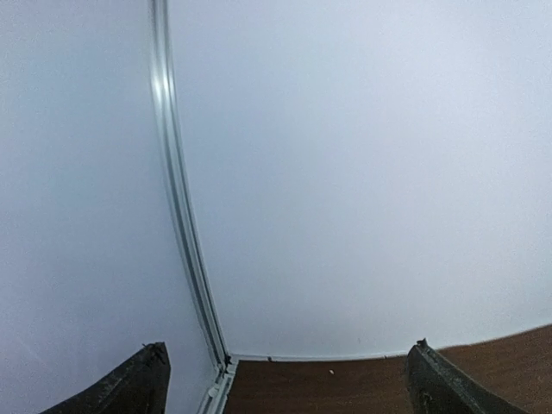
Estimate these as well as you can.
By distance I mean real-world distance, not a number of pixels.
The distance from the point at (457,188) to the point at (511,110) is 18.5 centimetres.
Comparing how far the point at (119,375) and the point at (214,115) are from the camera, the nearer is the point at (119,375).
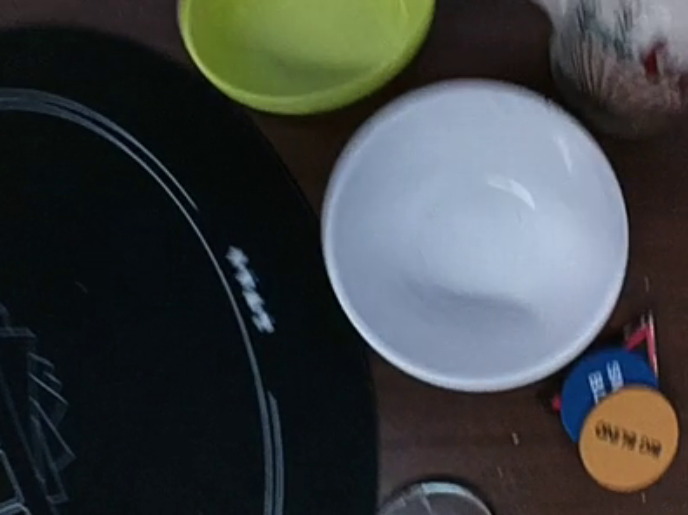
The distance from the point at (11,390) to the point at (338,44) is 26.4 centimetres.
Comparing how far the point at (11,390) and the point at (565,301) are from the camera, the nearer is the point at (565,301).
